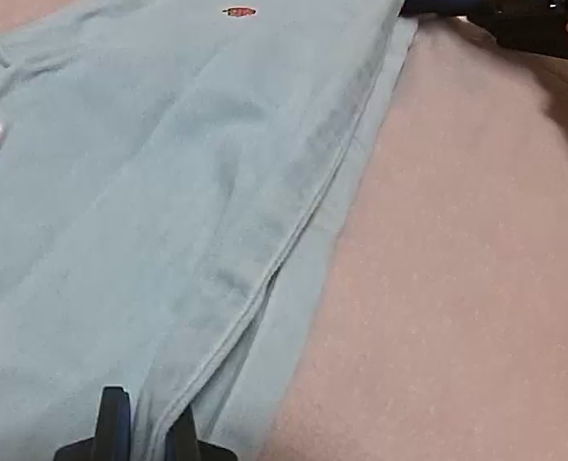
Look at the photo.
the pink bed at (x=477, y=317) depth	6.0 in
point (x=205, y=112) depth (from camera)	7.4 in
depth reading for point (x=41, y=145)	6.7 in
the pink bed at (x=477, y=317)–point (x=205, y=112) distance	4.8 in
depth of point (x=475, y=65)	9.9 in
